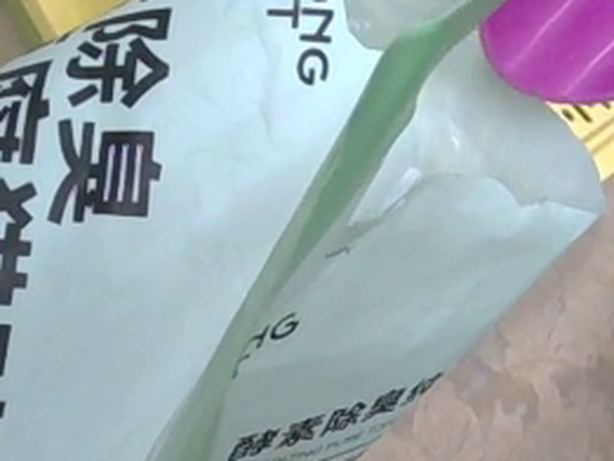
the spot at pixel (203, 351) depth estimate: 20.6 centimeters
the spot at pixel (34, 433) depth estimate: 19.9 centimeters
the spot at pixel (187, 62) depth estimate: 21.6 centimeters
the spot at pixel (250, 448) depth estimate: 22.4 centimeters
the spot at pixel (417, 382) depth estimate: 24.1 centimeters
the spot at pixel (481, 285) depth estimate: 23.0 centimeters
